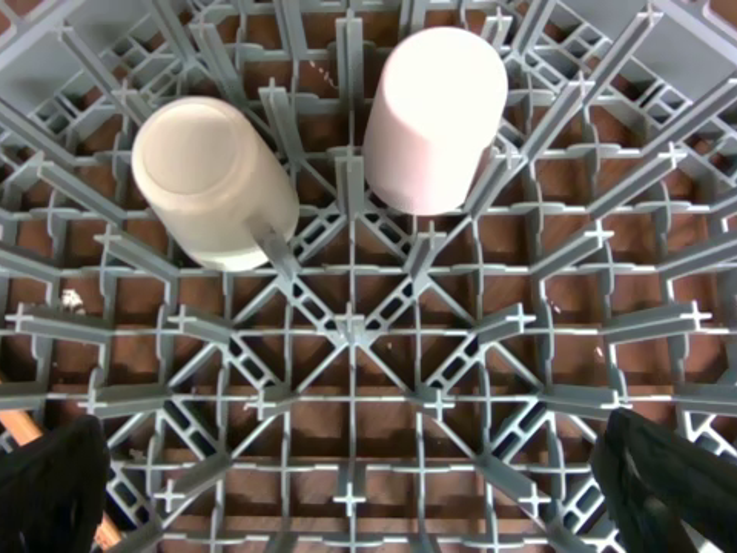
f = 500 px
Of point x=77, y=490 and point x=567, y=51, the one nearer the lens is point x=77, y=490.
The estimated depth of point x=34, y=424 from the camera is 27.6 centimetres.
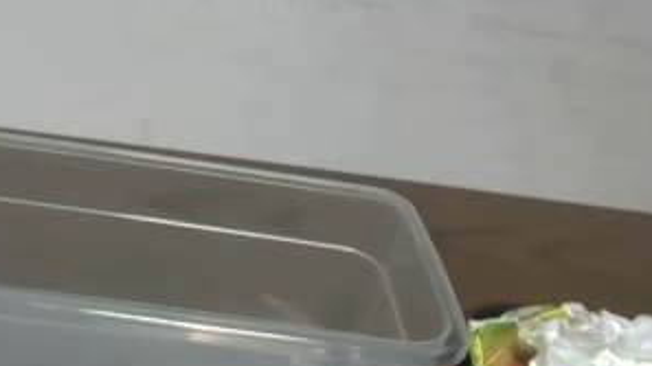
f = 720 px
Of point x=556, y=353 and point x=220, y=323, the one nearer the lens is point x=220, y=323.
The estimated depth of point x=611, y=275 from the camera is 55.5 centimetres.
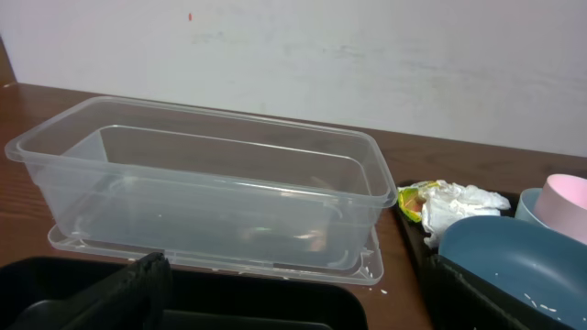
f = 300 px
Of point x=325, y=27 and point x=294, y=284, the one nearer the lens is point x=294, y=284.
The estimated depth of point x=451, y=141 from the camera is 62.9 centimetres.
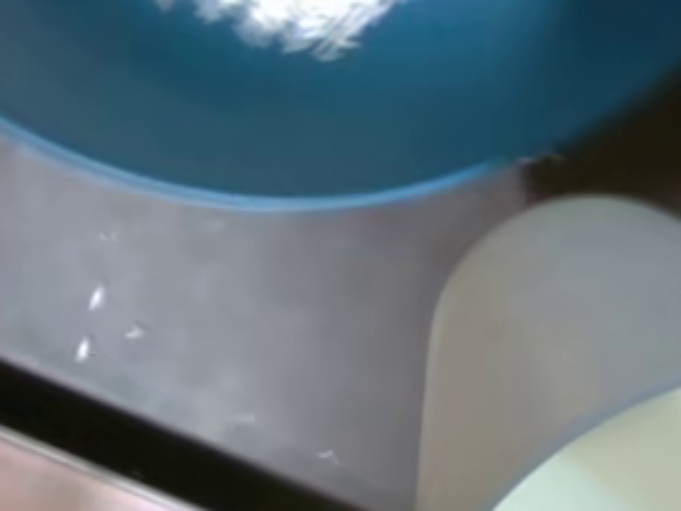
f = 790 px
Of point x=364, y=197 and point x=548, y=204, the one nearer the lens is point x=364, y=197.
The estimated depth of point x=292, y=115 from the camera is 17.0 centimetres.
